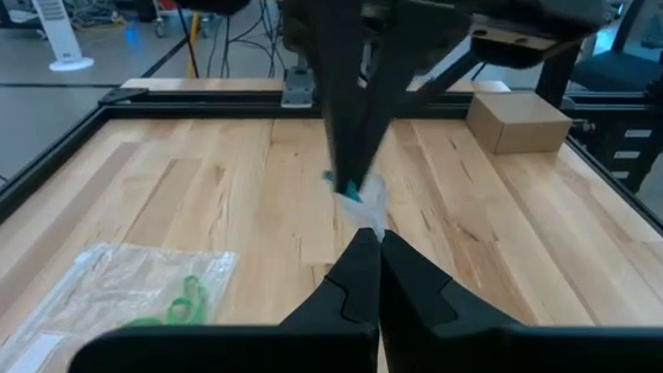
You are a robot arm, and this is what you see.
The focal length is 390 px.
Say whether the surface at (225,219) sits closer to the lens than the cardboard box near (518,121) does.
yes

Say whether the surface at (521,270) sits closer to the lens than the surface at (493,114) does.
yes

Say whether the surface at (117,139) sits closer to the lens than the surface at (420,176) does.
no

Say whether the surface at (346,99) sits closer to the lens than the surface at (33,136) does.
yes

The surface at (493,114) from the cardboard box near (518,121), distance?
1.4 inches

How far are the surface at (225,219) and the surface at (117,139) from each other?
10.7 inches

